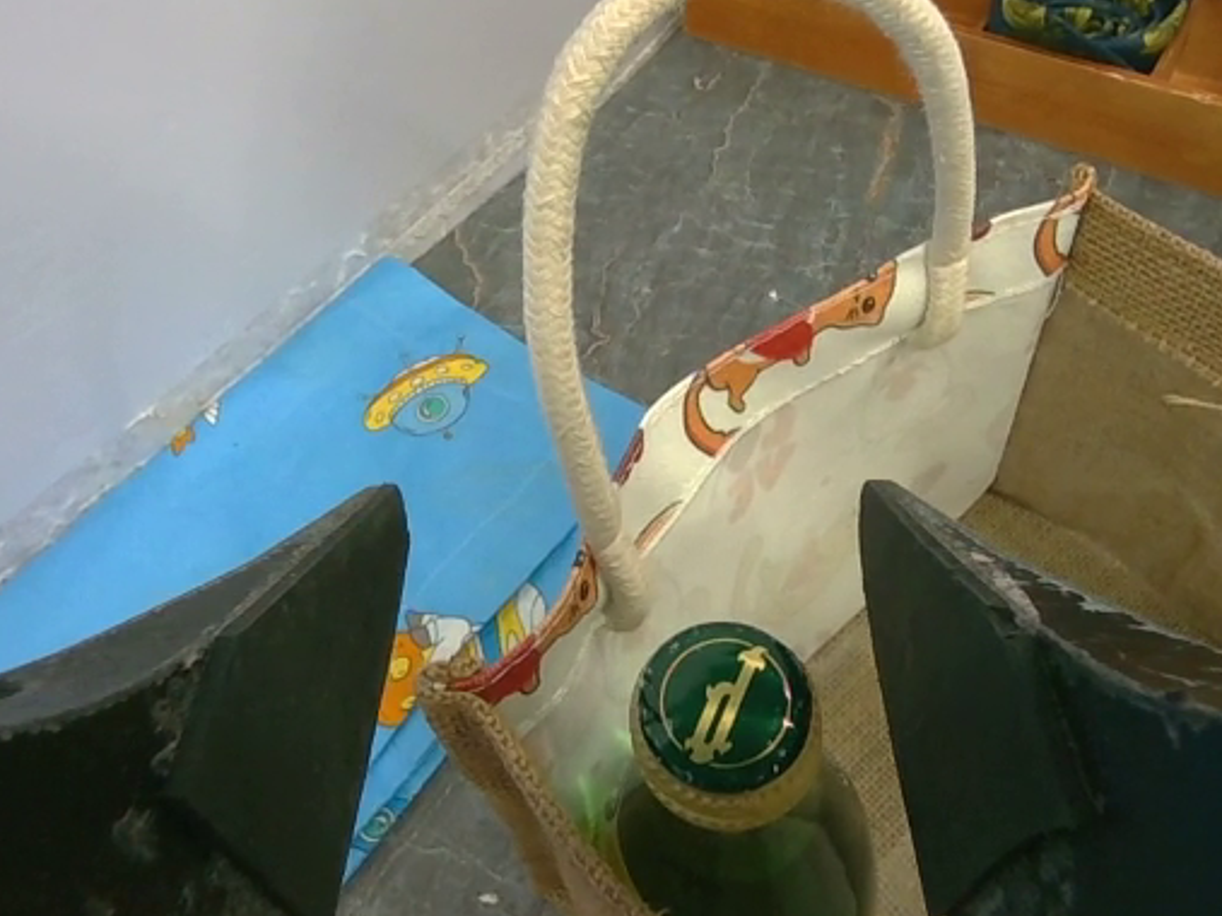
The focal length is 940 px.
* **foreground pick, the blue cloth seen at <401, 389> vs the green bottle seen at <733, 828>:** the green bottle
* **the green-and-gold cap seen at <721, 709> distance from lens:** 13 centimeters
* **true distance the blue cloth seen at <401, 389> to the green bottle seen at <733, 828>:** 30 centimeters
